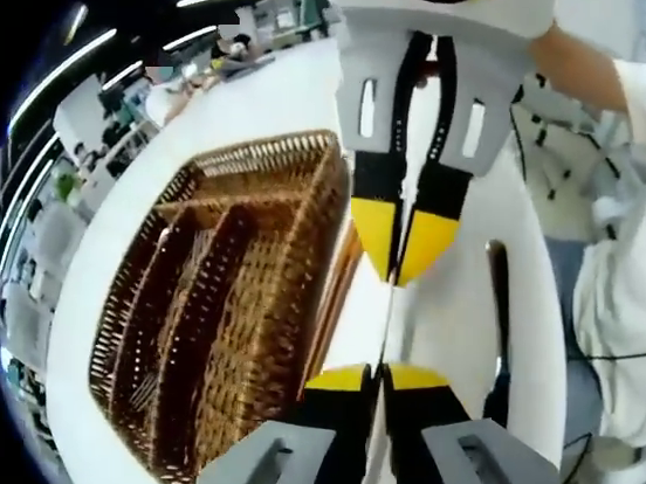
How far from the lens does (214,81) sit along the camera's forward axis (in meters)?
1.083

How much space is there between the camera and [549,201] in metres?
0.903

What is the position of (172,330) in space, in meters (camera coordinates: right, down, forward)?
(-0.119, 0.063, 0.156)

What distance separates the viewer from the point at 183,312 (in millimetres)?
168

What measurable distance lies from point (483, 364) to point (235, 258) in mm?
221

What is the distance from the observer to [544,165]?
1035 millimetres

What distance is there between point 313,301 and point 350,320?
3.2 cm

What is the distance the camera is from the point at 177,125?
0.771m

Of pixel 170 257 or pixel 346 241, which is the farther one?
pixel 170 257

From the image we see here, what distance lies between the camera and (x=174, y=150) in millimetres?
556

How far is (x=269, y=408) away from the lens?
127mm

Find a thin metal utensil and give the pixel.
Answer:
(389, 310)

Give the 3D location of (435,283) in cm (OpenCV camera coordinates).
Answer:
(8.3, 3.0, 16.8)

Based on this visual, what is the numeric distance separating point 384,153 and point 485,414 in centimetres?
16.4

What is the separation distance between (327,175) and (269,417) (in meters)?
0.189

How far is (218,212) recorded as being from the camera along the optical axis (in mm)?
237

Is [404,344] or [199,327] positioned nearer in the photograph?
[404,344]

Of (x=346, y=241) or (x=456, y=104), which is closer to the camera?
(x=456, y=104)
